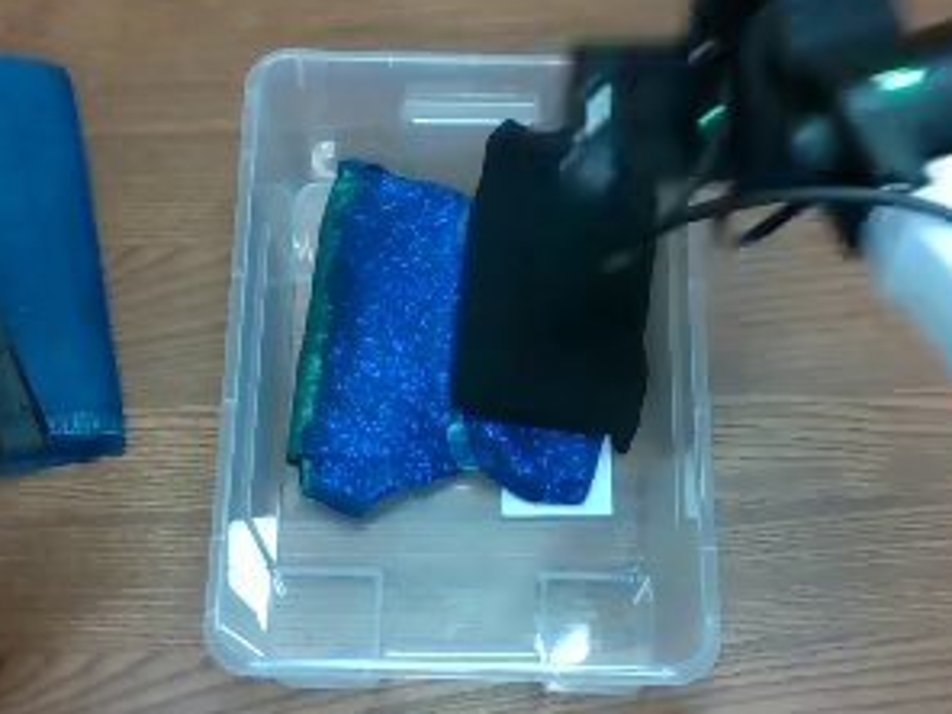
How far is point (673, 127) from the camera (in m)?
0.686
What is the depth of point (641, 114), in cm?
68.2
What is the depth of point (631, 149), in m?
0.685
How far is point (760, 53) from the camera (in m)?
0.642
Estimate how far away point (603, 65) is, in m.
0.694
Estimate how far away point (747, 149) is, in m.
0.620
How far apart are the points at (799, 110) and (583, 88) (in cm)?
18.1
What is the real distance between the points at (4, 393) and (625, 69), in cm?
31.9
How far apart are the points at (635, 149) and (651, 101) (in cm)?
2.3
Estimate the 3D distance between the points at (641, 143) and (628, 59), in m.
0.038
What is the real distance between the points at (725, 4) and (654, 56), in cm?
8.5
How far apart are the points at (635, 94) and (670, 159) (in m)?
0.035
